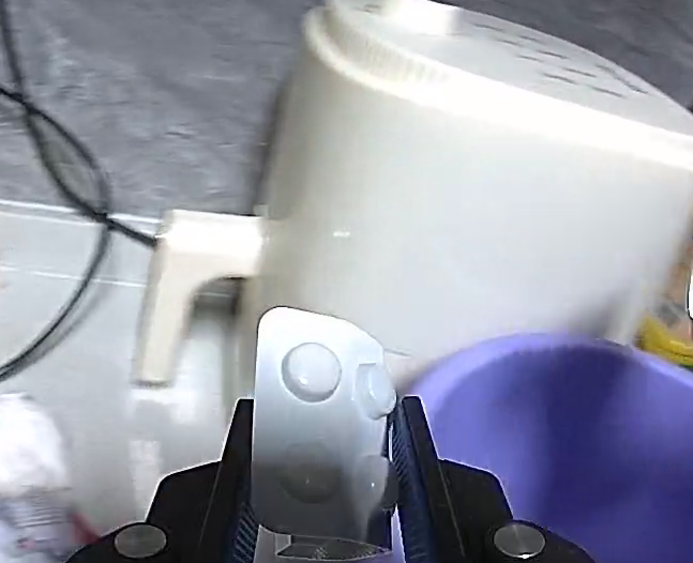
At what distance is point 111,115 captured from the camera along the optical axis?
16.97 inches

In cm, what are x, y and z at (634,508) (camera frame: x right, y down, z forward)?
(13.8, 10.9, 28.1)

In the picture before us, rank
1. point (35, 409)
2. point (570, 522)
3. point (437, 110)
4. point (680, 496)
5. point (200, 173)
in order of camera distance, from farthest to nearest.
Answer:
point (200, 173) → point (35, 409) → point (570, 522) → point (680, 496) → point (437, 110)

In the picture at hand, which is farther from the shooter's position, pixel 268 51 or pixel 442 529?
pixel 268 51

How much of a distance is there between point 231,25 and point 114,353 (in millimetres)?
235

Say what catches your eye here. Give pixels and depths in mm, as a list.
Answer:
- empty blister pack (319, 414): 112 mm

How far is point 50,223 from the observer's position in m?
0.456

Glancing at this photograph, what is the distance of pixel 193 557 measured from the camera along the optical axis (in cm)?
7.9

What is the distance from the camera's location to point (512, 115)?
0.756ft

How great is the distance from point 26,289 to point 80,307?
0.047 m

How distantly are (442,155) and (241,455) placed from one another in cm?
16.3

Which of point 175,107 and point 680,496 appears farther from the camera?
point 175,107

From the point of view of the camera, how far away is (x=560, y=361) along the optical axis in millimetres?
262

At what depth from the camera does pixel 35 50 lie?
1.290 ft

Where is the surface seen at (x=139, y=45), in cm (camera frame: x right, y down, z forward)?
(-13.8, -15.7, 40.6)

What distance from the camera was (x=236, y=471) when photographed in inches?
3.83

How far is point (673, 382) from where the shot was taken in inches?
10.39

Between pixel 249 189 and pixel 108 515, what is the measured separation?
25.8cm
